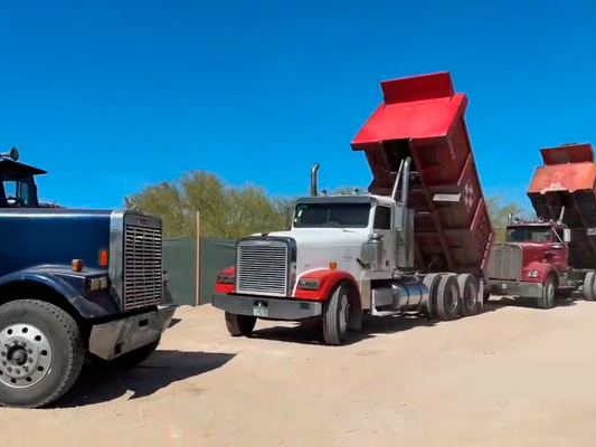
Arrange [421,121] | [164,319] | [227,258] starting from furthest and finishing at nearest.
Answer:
[227,258], [421,121], [164,319]

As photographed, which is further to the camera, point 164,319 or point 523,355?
point 523,355

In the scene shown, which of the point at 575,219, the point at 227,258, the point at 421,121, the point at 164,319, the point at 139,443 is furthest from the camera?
the point at 575,219

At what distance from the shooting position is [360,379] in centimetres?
706

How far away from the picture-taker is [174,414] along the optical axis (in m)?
5.61

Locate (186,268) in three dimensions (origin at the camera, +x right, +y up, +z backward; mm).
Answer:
(-2614, -1062, -14495)

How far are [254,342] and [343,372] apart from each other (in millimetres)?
2696

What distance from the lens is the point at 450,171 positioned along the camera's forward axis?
1263 cm

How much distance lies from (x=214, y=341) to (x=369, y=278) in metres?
2.84

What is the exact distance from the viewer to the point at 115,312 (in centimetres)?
602

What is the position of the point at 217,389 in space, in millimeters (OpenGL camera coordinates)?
(-855, -1768, -6570)

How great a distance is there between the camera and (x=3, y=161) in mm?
6946

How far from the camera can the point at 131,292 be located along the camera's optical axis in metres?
6.25

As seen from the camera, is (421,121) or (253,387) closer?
(253,387)

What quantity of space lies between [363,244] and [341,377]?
3582 millimetres

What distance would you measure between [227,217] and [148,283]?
15681 mm

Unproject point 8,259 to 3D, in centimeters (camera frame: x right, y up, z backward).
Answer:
(-281, -35, -609)

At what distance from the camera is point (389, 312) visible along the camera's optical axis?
36.3 ft

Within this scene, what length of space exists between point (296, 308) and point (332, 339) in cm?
77

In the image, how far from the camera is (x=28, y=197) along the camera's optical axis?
739 centimetres

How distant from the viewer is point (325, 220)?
1116cm

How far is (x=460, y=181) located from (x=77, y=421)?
9.46 m

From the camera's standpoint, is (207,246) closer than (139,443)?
No
